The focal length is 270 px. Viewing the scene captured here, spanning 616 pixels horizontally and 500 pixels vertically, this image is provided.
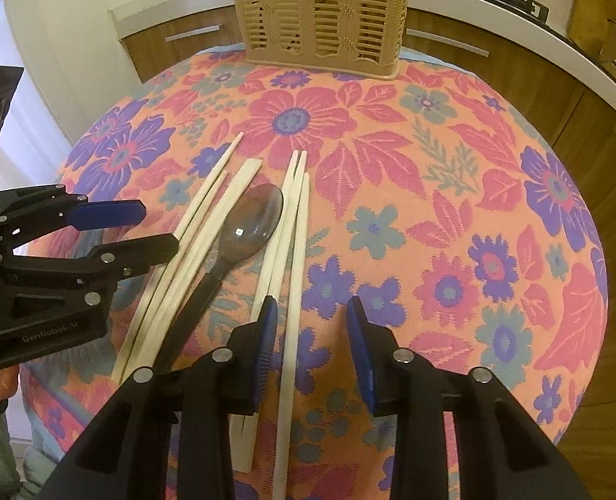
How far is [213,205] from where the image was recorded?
16.6 centimetres

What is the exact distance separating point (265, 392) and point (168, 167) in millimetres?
179

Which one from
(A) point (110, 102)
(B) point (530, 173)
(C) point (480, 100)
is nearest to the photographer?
(B) point (530, 173)

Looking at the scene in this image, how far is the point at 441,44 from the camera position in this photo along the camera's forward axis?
29.1 centimetres

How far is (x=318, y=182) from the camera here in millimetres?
169

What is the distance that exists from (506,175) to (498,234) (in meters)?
0.065

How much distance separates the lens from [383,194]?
162 mm

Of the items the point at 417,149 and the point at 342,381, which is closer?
the point at 342,381

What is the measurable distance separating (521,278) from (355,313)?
0.120m

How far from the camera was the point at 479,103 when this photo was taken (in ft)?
0.695

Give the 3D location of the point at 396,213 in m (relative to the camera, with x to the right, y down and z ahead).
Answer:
(0.054, -0.022, 0.156)

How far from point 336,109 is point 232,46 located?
9.63 inches

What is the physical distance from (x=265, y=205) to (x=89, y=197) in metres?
0.184

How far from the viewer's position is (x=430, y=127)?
19.1 cm

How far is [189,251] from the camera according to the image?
148mm

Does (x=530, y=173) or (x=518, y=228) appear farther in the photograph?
(x=530, y=173)

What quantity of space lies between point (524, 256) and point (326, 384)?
0.151m

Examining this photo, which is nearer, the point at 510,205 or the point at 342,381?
the point at 342,381

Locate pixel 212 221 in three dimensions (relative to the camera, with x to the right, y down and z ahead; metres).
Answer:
(-0.059, -0.017, 0.155)

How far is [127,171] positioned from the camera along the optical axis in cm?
19.0

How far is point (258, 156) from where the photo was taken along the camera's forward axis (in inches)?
7.19

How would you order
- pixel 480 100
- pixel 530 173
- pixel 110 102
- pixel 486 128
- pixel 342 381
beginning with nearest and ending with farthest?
pixel 342 381 → pixel 530 173 → pixel 486 128 → pixel 480 100 → pixel 110 102

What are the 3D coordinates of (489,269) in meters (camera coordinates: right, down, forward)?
(0.111, 0.013, 0.135)
